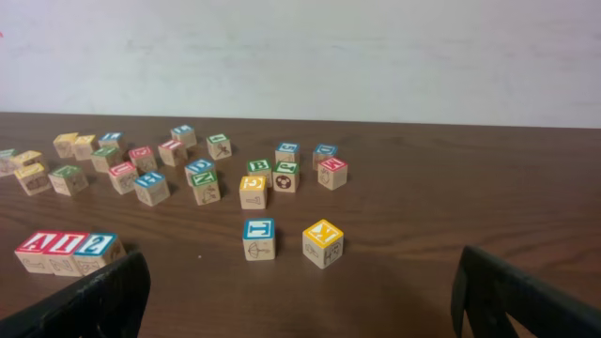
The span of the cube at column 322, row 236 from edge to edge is 4.2 cm.
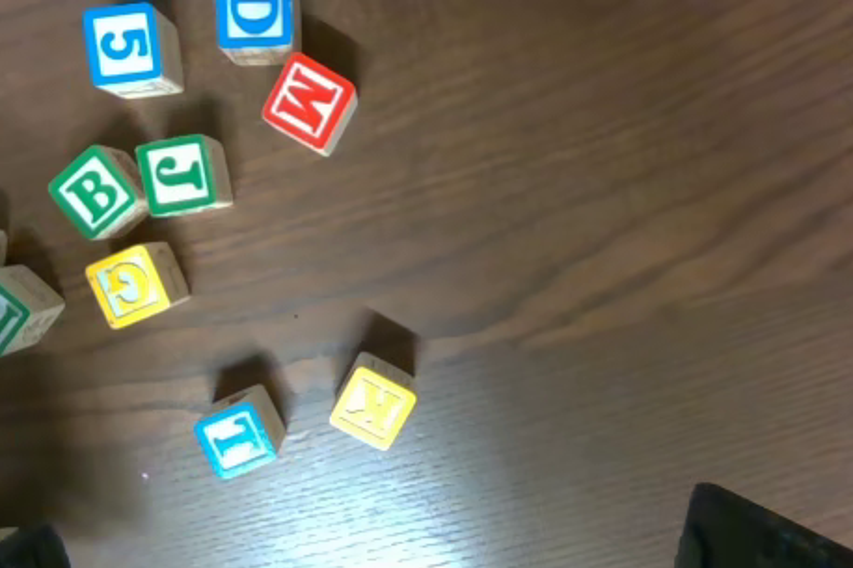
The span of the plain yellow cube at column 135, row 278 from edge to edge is 3.9 cm.
